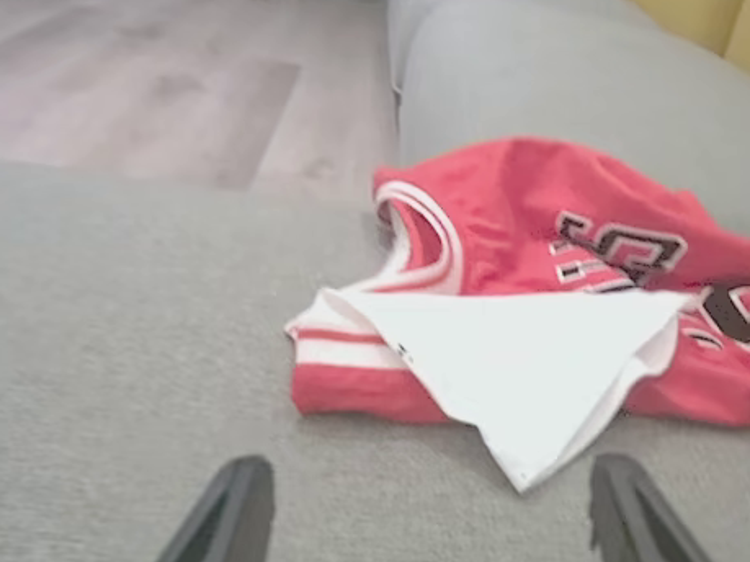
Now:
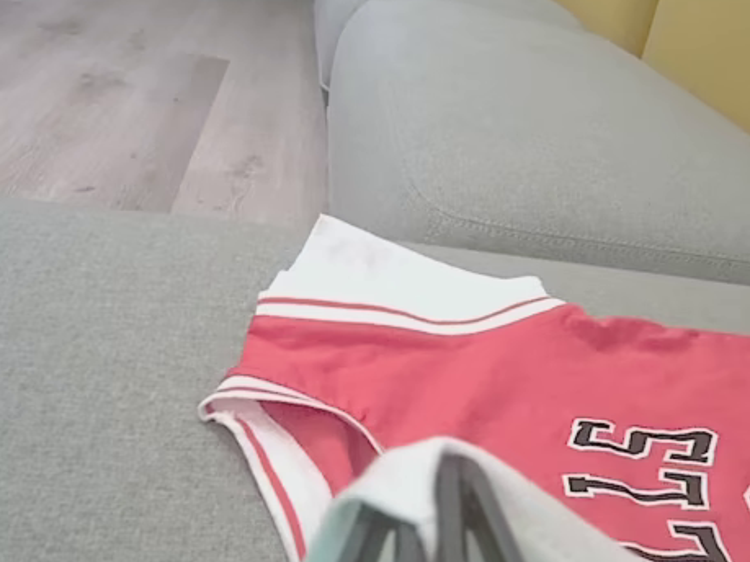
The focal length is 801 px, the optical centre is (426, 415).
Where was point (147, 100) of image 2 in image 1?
[221, 102]
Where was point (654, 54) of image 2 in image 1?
[738, 54]
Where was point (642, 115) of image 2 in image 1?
[731, 110]
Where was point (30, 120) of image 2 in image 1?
[107, 119]
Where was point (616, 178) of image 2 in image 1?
[706, 170]
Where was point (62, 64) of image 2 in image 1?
[140, 67]
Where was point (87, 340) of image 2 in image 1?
[153, 305]
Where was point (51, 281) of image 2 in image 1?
[118, 246]
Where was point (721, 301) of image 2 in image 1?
out of view
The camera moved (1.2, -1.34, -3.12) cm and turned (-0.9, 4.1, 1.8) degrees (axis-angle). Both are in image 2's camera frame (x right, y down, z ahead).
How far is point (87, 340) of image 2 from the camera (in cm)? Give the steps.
In image 1: (153, 305)
Lens distortion: small
With the camera's turn undone = (153, 305) rotated by (0.9, -4.1, -1.8) degrees = (83, 299)
Disparity in y = 299 - 340 = -41 px
Pixels from centre = 299 - 415 = -116 px
Depth = (focal length · move down - pixels from centre · move ahead) / disparity = (801 · (-1.34) - (-116) · (-3.12)) / (-41) = (-1073.34 - 361.92) / (-41) = -1435.26 / (-41) = 35.0 cm
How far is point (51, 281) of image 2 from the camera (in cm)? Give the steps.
In image 1: (118, 246)
Lens distortion: small
With the camera's turn undone = (118, 246) rotated by (0.9, -4.1, -1.8) degrees = (43, 238)
Disparity in y = 238 - 281 = -43 px
Pixels from centre = 238 - 415 = -177 px
Depth = (focal length · move down - pixels from centre · move ahead) / disparity = (801 · (-1.34) - (-177) · (-3.12)) / (-43) = (-1073.34 - 552.24) / (-43) = -1625.58 / (-43) = 37.8 cm
